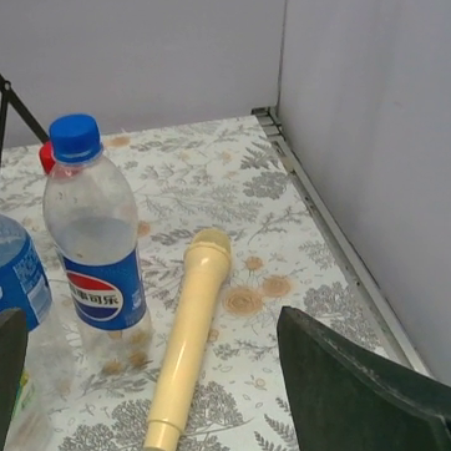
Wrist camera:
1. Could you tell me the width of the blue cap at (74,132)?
approximately 1.1 in
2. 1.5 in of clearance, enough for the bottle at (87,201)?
no
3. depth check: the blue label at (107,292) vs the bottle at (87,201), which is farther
the blue label
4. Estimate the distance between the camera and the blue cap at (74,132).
approximately 11.4 in
